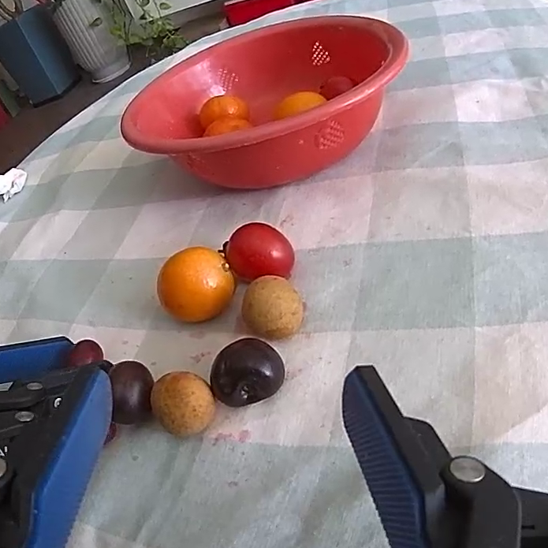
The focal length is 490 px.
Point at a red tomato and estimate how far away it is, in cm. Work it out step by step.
Pixel: (259, 250)
Endpoints: (223, 254), (292, 248)
Apparent size = sqrt((292 - 223)^2 + (254 - 248)^2) = 69 px
Actual size ≈ 3.3 cm
Distance from the camera = focal length * actual size / apparent size = 490 * 3.3 / 69 = 23.4 cm
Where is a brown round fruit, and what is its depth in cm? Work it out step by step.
Pixel: (184, 407)
Endpoints: (170, 372), (195, 433)
Apparent size = sqrt((195 - 170)^2 + (433 - 372)^2) = 66 px
Actual size ≈ 2.7 cm
Distance from the camera = focal length * actual size / apparent size = 490 * 2.7 / 66 = 20.0 cm
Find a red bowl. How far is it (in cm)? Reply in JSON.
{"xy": [262, 65], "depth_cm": 37.7}
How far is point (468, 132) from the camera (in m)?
0.265
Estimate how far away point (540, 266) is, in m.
0.181
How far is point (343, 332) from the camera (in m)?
0.202
